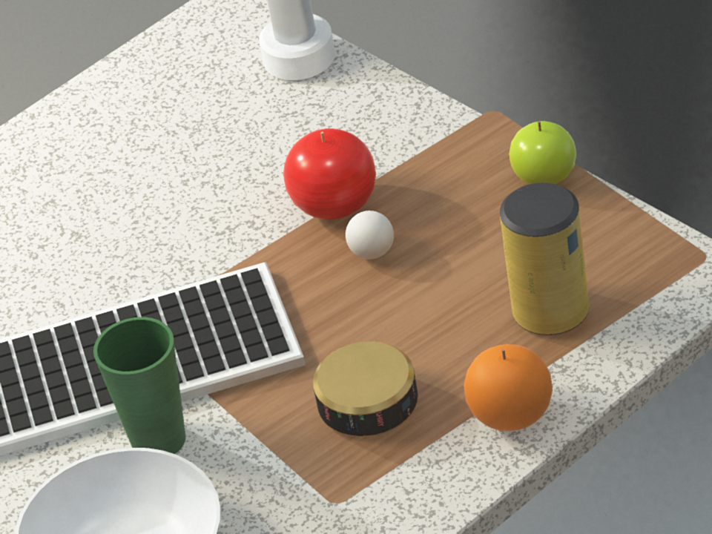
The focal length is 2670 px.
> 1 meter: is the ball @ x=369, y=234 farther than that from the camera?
yes
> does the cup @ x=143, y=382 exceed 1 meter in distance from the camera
yes
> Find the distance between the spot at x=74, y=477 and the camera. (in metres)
2.18 meters, roughly.
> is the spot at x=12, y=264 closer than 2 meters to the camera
no
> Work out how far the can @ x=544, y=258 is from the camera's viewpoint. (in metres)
Close to 2.21 meters.
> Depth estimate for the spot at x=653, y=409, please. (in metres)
3.08 meters or so.
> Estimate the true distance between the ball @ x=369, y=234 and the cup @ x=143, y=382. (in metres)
I'd say 0.29 meters.
